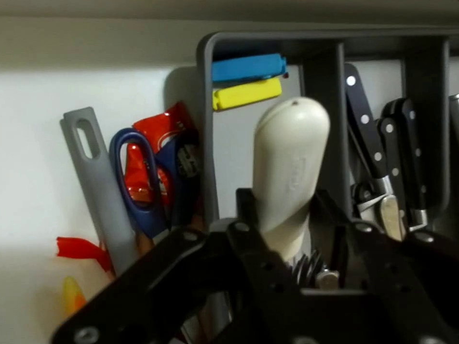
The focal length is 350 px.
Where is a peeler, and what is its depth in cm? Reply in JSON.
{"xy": [290, 154], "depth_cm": 14.1}
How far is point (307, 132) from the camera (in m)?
0.136
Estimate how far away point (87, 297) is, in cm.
25.9
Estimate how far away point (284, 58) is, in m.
0.261
